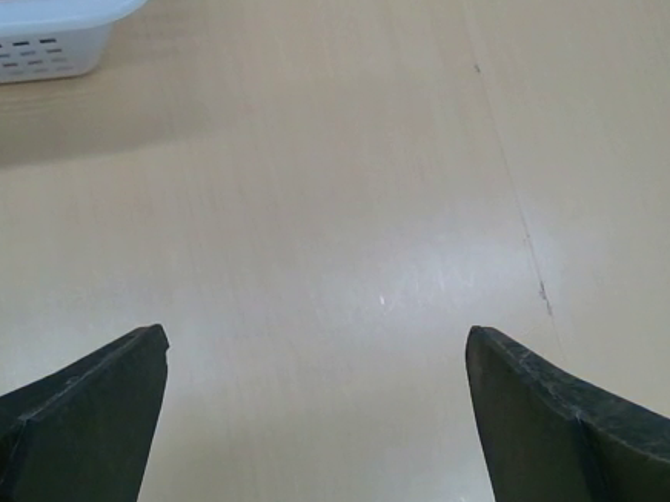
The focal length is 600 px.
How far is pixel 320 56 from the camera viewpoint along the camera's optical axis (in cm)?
34.9

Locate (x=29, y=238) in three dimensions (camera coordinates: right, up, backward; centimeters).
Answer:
(-14.8, 0.6, -29.1)

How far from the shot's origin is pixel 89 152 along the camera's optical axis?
0.307 meters

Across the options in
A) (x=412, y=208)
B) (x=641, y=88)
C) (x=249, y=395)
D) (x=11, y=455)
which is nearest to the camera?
(x=11, y=455)

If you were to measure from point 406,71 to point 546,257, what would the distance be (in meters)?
0.136

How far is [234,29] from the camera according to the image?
34.2 cm

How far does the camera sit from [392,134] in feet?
1.137

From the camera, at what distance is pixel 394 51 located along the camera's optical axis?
36.0 cm

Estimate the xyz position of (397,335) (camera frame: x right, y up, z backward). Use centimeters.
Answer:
(3.3, -4.5, -31.8)

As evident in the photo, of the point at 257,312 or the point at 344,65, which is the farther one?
the point at 344,65

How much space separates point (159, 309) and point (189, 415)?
0.176 feet

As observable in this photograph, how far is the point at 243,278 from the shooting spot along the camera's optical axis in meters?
0.308

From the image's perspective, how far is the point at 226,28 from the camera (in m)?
0.341

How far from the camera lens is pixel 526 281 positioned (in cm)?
34.1

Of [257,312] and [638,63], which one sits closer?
[257,312]

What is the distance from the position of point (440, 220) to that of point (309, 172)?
0.256 feet

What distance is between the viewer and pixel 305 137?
0.334 meters

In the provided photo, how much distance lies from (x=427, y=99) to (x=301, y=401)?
189 mm

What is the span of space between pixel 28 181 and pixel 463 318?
0.235 m

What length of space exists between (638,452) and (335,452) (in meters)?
0.243

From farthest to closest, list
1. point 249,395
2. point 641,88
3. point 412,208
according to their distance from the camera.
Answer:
point 641,88 > point 412,208 > point 249,395

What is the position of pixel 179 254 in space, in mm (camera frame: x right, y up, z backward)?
(-79, -2, -304)

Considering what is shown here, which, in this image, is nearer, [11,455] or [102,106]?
[11,455]
